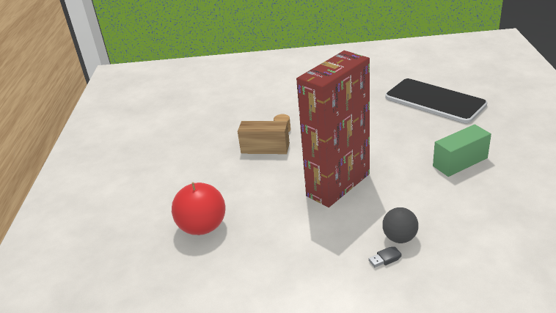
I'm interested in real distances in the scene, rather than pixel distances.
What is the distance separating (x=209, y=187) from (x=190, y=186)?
22mm

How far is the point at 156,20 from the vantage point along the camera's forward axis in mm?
1159

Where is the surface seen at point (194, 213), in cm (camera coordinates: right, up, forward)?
(-9.3, -6.4, 63.5)

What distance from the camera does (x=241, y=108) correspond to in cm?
90.7

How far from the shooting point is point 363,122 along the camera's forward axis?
0.678m

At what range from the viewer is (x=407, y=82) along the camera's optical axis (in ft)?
2.992

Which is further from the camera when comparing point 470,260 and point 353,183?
point 353,183

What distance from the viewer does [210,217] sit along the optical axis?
641mm

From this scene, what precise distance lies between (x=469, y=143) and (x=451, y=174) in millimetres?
46

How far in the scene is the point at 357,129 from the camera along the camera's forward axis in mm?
673

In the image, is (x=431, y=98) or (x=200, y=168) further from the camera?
(x=431, y=98)

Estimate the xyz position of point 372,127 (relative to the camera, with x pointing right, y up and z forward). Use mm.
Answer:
(141, 43, 827)

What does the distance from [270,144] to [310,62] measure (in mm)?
291

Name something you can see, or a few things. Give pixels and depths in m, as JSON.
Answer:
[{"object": "box", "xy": [335, 126], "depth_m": 0.636}, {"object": "block", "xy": [461, 149], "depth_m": 0.701}, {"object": "plug", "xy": [385, 256], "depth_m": 0.603}]

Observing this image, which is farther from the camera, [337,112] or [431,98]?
[431,98]

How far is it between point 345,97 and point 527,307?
0.286m

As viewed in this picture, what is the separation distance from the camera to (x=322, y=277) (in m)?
0.598

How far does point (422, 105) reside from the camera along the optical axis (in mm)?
850
